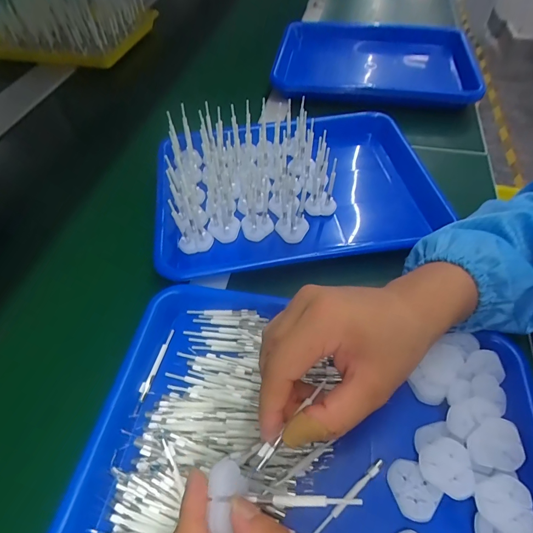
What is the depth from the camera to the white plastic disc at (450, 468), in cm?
25.6
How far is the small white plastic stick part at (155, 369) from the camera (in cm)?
31.4
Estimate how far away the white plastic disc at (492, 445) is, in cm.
25.6
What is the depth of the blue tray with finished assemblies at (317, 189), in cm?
43.2
